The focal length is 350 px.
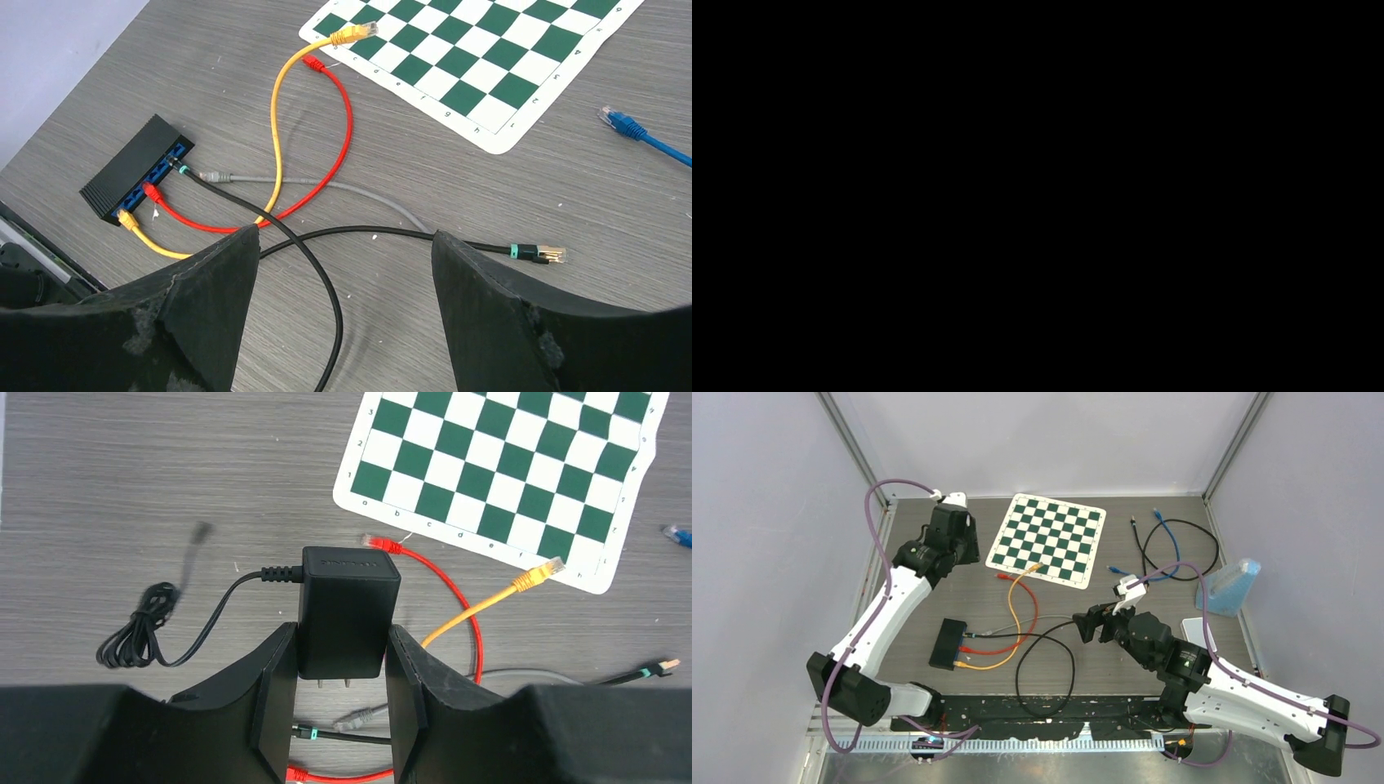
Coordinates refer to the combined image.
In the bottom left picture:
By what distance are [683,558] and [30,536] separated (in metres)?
0.726

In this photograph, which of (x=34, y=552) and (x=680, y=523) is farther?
(x=680, y=523)

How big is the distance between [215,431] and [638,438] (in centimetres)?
48.0

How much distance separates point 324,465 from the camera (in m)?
0.384

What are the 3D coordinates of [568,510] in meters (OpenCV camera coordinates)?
(0.254, -0.089, 0.399)

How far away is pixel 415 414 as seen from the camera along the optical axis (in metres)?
0.389

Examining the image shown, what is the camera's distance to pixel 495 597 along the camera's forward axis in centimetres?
36.2

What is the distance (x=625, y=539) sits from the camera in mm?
404

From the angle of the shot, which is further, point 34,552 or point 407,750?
point 34,552

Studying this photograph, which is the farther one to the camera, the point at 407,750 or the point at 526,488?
the point at 526,488

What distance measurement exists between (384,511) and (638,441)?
30.8 centimetres

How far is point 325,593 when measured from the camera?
123 millimetres

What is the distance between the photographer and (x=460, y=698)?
72 mm

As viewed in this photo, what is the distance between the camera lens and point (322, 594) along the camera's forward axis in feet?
0.404

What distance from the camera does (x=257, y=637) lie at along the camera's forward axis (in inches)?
14.89

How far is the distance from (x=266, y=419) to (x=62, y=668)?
0.341 metres

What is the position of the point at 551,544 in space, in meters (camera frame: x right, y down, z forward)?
(0.234, -0.051, 0.398)
